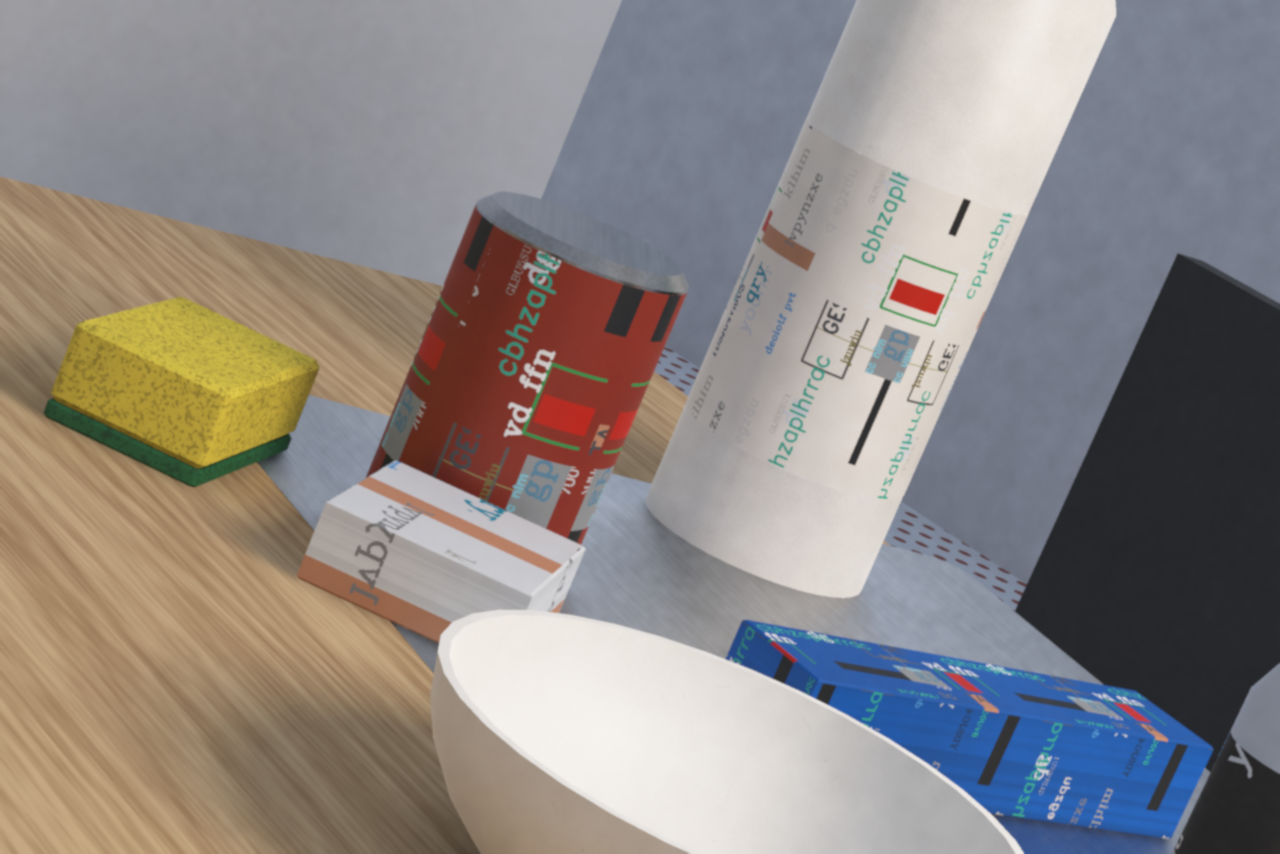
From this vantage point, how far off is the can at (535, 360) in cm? 102.3 cm
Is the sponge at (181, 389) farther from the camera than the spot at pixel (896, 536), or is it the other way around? the spot at pixel (896, 536)
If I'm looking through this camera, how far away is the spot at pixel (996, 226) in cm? 116.1 cm
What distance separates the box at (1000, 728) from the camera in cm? 100.3 cm
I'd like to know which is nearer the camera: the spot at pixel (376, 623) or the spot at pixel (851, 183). the spot at pixel (376, 623)
